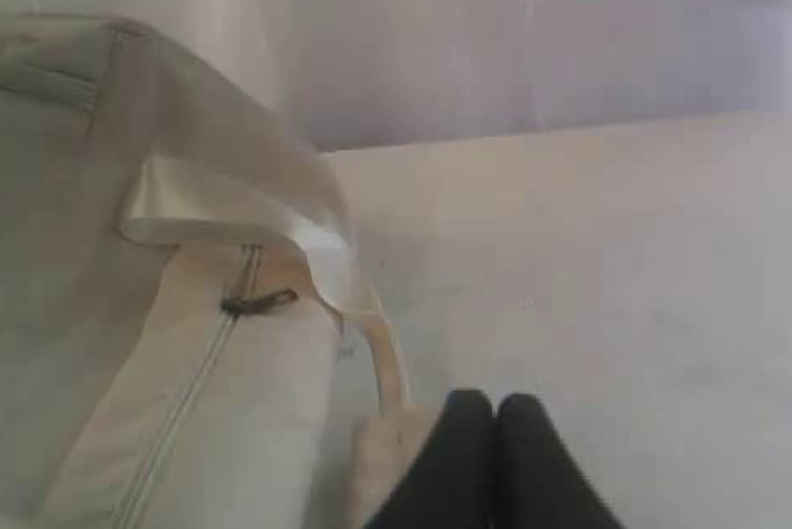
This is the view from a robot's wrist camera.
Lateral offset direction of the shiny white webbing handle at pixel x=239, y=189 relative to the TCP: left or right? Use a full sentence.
Aligning the TCP with the shiny white webbing handle at pixel x=239, y=189 requires a shift to the left.

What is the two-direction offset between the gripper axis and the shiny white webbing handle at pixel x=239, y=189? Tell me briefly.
Move 4.6in to the left and 1.8in down.

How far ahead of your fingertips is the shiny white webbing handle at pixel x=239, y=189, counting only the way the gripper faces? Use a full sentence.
Moving straight along its axis, the tool tip reaches the level of the shiny white webbing handle at pixel x=239, y=189 after 10.7in.

